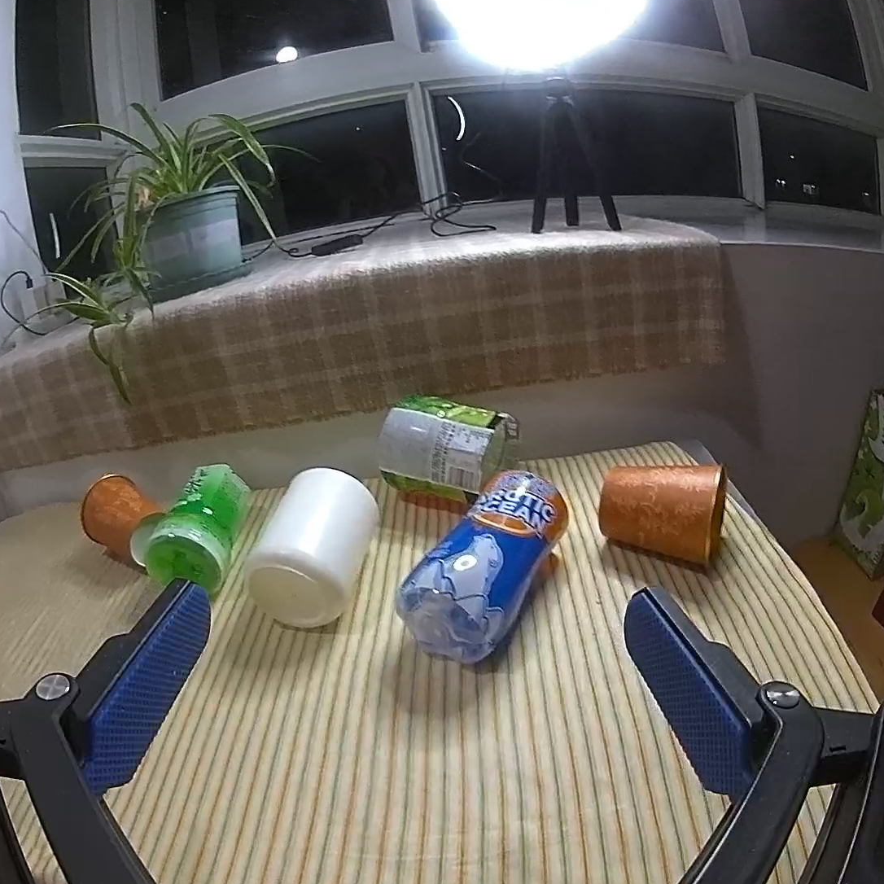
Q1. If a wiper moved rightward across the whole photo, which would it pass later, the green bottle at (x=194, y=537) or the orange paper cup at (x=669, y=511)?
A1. The orange paper cup

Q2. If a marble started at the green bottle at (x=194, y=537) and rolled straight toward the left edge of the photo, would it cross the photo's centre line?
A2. No

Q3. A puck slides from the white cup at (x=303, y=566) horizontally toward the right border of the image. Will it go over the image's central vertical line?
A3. Yes

